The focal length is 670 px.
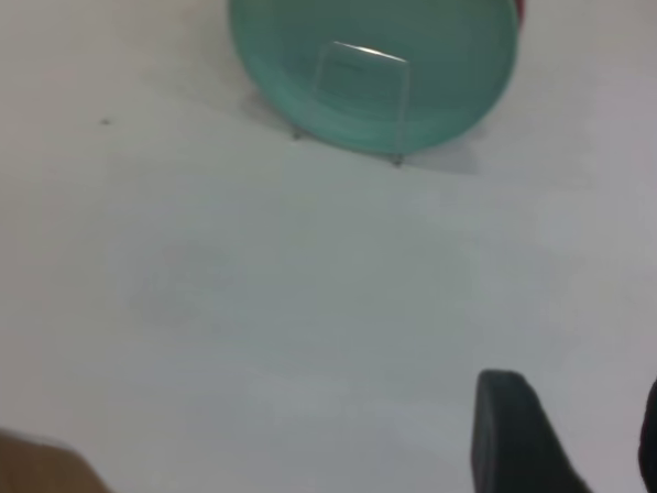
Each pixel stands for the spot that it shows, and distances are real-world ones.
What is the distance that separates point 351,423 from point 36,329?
21.7cm

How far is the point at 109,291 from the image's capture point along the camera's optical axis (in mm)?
464

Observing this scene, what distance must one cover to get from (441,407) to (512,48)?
0.253 meters

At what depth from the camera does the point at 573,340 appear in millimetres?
478

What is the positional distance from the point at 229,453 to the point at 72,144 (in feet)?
0.896

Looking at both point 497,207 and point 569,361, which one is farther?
point 497,207

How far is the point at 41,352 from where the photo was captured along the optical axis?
0.437 metres

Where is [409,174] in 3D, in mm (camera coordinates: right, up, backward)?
(66, 58, -541)

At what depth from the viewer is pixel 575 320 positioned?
1.594ft

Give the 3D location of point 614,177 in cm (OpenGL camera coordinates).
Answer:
(23.4, 5.6, -55.8)

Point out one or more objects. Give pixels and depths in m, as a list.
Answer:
- plate rack [363,51]: 0.524 m

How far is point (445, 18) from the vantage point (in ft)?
1.627

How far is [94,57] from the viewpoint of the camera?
571 millimetres

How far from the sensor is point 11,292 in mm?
457

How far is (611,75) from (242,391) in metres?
0.440

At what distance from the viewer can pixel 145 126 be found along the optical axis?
1.772 ft

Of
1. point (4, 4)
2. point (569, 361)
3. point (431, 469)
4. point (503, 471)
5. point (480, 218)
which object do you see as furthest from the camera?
point (4, 4)

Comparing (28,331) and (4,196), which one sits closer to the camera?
(28,331)
